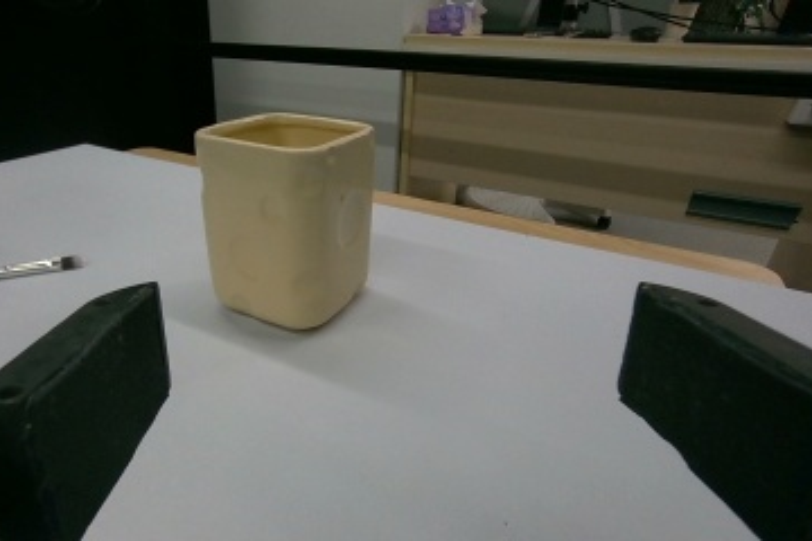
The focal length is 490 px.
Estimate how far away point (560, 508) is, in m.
0.18
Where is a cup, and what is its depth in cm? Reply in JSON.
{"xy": [285, 163], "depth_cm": 23.4}
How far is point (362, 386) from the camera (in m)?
0.24
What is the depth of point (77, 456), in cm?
6.8
